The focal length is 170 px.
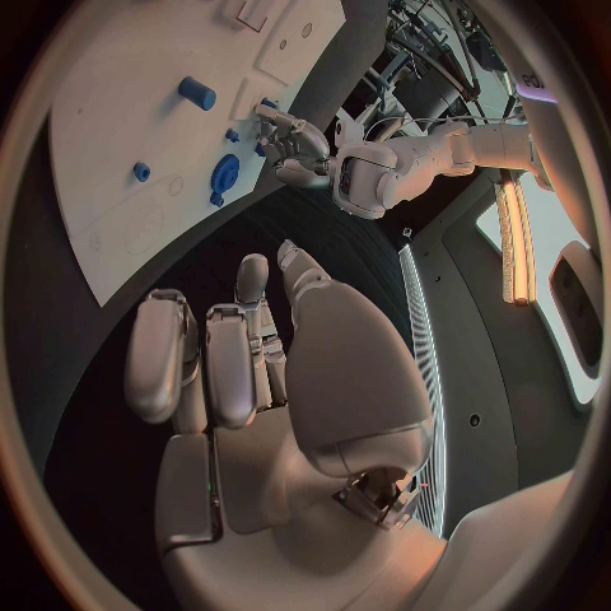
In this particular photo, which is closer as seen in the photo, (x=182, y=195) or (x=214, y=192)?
(x=182, y=195)

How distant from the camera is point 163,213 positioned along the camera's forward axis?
0.567 ft

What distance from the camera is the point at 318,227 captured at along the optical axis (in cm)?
131.9

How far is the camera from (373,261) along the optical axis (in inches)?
68.14

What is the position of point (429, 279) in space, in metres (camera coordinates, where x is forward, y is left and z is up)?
(1.770, -1.599, 0.260)

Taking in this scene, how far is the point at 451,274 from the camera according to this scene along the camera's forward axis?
1499 millimetres

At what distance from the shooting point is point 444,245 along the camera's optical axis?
70.90 inches

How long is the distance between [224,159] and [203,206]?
3.08 inches

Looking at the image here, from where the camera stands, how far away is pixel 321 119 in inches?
16.96

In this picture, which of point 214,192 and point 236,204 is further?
point 236,204

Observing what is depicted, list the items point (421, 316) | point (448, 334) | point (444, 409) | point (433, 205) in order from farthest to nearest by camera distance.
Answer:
point (433, 205), point (421, 316), point (448, 334), point (444, 409)

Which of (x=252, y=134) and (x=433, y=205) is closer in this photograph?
(x=252, y=134)

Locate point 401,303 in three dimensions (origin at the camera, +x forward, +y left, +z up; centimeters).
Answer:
(176.6, -115.3, 1.8)

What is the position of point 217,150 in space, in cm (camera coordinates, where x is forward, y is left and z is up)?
(19.3, 12.2, 18.0)

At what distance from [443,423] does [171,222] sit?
1.555 metres

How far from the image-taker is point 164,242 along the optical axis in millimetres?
209

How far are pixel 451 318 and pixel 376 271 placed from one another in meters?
0.858

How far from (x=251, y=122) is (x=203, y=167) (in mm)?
100

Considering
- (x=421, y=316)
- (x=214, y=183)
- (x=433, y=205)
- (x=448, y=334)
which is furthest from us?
(x=433, y=205)

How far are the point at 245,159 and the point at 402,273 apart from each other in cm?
263.1

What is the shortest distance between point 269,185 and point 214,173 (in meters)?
0.301

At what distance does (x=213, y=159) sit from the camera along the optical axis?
7.85 inches

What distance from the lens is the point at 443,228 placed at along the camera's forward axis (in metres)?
1.965
